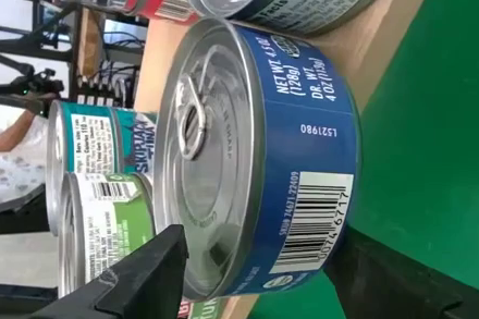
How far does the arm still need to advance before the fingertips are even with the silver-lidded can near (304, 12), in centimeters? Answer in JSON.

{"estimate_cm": 1.1}

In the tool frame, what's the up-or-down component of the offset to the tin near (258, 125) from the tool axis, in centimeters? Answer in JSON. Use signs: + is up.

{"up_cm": 3.9}

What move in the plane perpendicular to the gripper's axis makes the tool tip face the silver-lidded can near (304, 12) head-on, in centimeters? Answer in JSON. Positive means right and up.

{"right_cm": 1.0, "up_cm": 6.6}

